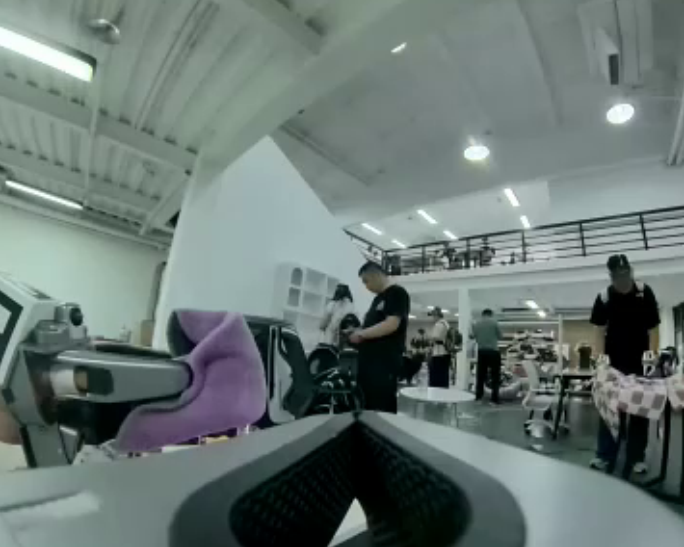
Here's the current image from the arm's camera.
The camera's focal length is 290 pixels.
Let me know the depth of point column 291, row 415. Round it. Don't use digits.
Two hundred twenty-three centimetres
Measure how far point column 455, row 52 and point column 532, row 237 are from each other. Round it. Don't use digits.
Four hundred seventeen centimetres
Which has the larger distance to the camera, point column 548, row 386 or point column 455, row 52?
Point column 455, row 52
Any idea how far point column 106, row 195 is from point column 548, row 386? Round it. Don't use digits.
Six hundred sixty-six centimetres
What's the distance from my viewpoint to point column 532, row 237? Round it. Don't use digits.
Five hundred seventy-three centimetres
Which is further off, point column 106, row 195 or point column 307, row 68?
Point column 106, row 195
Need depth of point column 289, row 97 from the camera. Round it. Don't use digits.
One hundred sixty-four centimetres
